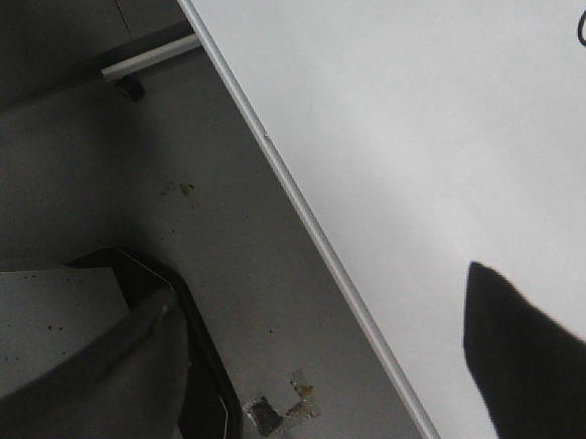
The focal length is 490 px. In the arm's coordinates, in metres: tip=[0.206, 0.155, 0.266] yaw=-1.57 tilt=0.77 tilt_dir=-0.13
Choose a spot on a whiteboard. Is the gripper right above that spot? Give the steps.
Whiteboard: pixel (430, 111)
Where the gripper would land: (271, 390)
Offset right in the picture: about 0.098 m
Offset up in the picture: about 0.171 m
Picture right, in the arm's axes = (cos(yaw), sin(yaw)) = (cos(-1.57), sin(-1.57)) = (0.001, -1.000)
Picture up, in the arm's axes = (-sin(yaw), cos(yaw)) = (1.000, 0.001)
Move = offset right * picture right + offset up * picture up = 0.098 * (0.001, -1.000) + 0.171 * (1.000, 0.001) = (0.171, -0.098) m
Target = tip + move = (0.206, 0.155) + (0.171, -0.098) = (0.377, 0.057) m
Distance to move = sqrt(0.171^2 + (-0.098)^2) = 0.197 m
Lined up (within 0.02 m)? 0.197 >= 0.02, so no
